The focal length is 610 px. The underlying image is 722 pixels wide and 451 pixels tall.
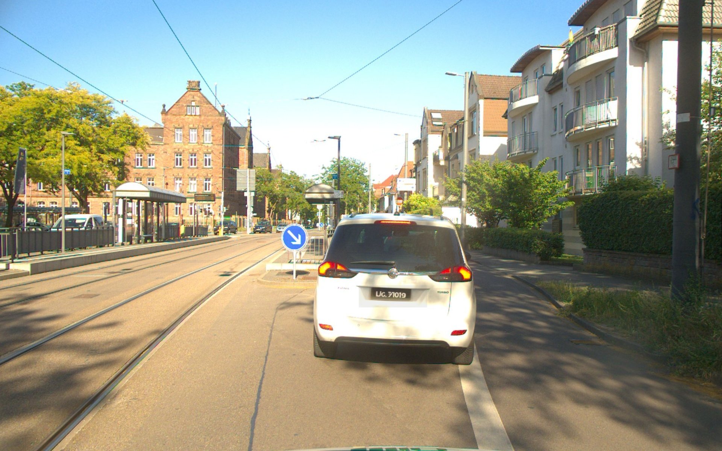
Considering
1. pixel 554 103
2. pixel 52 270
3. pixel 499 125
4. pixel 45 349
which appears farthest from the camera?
pixel 499 125

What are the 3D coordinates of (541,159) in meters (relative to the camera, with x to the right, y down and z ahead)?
(10.04, -3.43, 34.97)

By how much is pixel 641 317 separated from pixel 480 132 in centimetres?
4209

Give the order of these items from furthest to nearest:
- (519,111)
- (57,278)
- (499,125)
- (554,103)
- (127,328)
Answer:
(499,125)
(519,111)
(554,103)
(57,278)
(127,328)

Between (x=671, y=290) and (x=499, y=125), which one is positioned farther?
(x=499, y=125)

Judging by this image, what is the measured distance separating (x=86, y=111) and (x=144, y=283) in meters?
47.1

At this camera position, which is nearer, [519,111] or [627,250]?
[627,250]

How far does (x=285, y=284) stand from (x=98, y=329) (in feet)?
19.8

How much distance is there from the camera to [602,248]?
1807cm

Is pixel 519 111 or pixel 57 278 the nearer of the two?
pixel 57 278

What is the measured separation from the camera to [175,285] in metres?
14.8

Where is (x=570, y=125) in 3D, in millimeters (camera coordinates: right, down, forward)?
(9623, -4341, 28740)

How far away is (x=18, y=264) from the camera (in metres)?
17.3

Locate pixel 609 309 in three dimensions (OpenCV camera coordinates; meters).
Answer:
(4.08, 1.41, 10.20)

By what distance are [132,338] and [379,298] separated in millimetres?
3704

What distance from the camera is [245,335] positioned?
27.1 feet

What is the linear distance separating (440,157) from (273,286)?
51001 mm

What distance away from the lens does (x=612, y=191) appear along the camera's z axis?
1773 cm

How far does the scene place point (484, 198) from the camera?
114ft

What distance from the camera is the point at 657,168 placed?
943 inches

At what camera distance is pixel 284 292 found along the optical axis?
13.4 metres

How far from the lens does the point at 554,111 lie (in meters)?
34.5

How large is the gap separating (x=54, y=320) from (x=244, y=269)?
10.5 m
